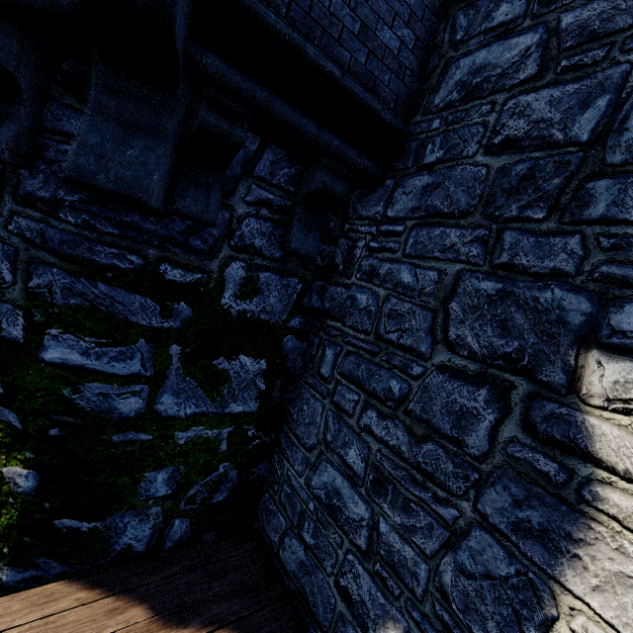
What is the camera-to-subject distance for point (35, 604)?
8.01 feet

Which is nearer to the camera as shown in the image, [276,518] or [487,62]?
[487,62]

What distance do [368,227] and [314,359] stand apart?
4.80ft

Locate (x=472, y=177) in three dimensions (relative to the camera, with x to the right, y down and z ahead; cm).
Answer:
(113, -101, 229)

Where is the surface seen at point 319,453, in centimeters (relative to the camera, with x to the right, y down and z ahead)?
(3, 134, 310)

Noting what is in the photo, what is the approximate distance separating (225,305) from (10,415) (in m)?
1.88

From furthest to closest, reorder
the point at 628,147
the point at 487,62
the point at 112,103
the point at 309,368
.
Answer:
the point at 309,368 > the point at 487,62 > the point at 112,103 > the point at 628,147

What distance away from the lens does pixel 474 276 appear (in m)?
2.17

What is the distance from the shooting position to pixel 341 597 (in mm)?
2623

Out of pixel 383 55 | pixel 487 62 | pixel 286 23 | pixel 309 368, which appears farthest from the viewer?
pixel 309 368

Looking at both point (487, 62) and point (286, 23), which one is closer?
point (286, 23)

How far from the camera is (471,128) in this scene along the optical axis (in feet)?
7.75

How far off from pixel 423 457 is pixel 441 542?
1.67ft

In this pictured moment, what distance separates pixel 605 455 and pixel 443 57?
3.09m

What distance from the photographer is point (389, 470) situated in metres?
2.46

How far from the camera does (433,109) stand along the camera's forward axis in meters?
2.67

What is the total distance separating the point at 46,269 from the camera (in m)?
2.36

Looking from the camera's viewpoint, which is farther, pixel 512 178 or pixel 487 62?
pixel 487 62

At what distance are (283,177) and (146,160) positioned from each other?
122 centimetres

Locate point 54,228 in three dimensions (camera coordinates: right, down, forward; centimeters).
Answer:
(-192, -64, 232)

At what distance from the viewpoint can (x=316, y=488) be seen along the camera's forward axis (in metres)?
3.07

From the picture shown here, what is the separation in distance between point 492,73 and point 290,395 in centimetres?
336

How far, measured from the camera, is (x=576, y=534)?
1.56m
